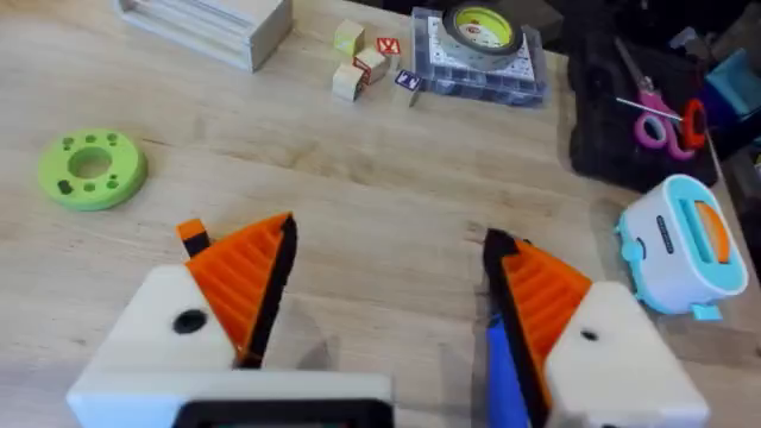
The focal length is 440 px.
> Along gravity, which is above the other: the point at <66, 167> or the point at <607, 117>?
point at <607, 117>
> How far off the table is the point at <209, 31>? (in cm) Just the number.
1.7
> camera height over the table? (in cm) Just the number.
41.5
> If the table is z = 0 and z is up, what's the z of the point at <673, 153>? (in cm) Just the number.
7.1
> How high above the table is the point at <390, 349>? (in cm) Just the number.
0.0
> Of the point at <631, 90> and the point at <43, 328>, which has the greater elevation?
point at <631, 90>
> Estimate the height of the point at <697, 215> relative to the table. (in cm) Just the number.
9.4
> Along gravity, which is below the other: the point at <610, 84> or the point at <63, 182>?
point at <63, 182>
